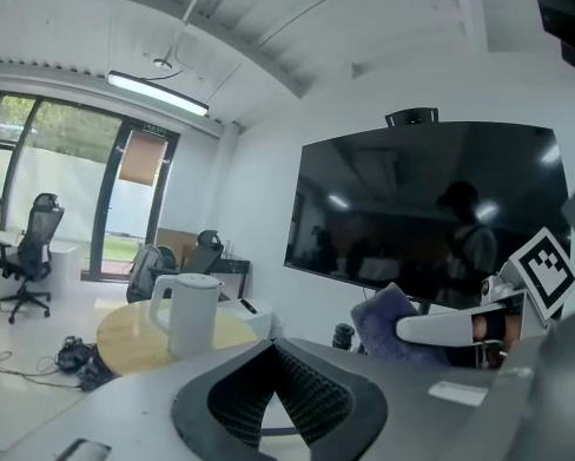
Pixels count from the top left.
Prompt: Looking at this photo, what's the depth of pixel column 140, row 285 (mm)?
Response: Depth: 991mm.

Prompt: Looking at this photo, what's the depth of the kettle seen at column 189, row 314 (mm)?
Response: Depth: 387mm.

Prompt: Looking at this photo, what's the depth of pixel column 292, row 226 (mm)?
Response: Depth: 940mm.

